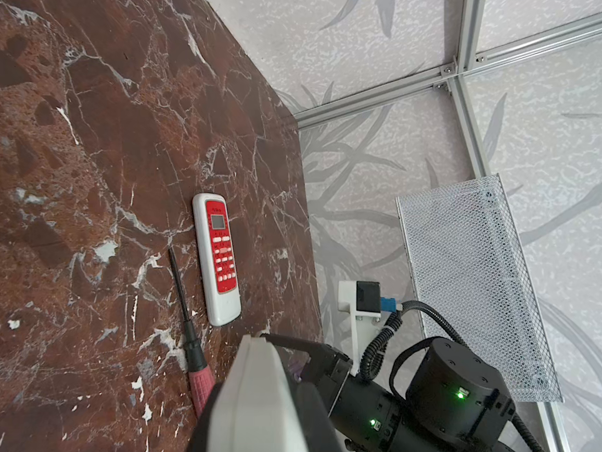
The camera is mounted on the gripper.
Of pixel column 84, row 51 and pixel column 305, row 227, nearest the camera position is pixel column 84, row 51.
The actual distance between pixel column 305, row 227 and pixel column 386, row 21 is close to 41 cm.
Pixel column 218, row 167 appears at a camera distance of 45 cm.
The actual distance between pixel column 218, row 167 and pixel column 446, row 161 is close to 55 cm.
